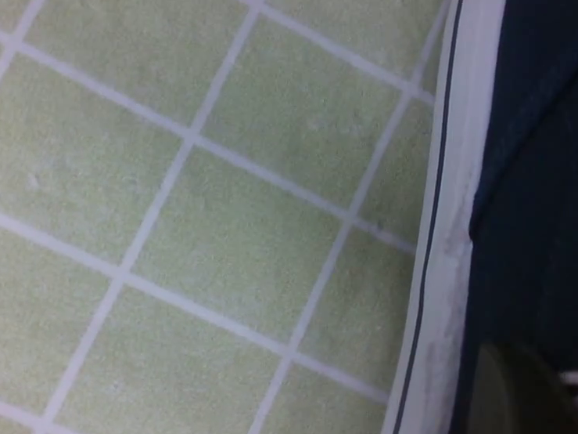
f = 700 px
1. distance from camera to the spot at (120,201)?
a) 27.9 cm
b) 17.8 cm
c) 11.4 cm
b
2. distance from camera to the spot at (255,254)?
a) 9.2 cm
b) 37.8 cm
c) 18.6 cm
c
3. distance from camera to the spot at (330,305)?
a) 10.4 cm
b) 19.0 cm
b
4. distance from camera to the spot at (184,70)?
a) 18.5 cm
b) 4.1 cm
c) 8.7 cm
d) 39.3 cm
a
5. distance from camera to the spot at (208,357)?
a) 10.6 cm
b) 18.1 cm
b
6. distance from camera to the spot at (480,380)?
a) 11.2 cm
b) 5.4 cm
a
